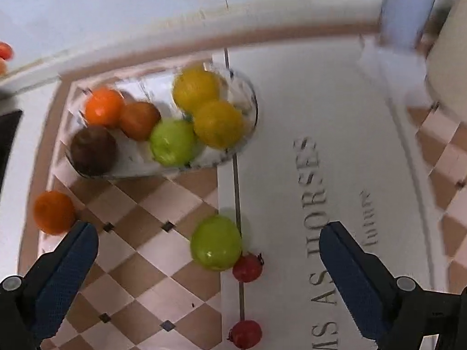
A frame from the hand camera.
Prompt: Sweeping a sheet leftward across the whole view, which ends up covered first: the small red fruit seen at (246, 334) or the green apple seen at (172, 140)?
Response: the small red fruit

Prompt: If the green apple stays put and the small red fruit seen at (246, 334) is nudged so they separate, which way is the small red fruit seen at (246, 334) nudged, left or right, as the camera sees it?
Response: right

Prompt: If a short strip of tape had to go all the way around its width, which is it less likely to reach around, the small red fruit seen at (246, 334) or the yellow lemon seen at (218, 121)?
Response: the yellow lemon

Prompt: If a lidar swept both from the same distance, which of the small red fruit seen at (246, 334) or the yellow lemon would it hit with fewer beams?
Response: the small red fruit

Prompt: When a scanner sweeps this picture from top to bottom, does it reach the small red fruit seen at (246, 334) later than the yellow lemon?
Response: yes

